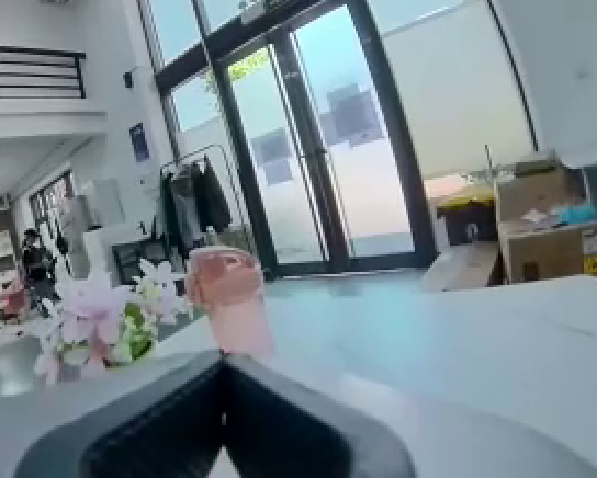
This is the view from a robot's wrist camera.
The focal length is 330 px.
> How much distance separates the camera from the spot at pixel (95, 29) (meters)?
3.279 m
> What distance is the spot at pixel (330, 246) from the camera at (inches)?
118.6 in
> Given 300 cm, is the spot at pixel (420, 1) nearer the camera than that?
Yes
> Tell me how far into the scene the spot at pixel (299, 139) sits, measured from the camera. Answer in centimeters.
284.3 cm
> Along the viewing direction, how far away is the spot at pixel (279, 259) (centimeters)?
331.1 cm
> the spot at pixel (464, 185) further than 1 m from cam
Yes
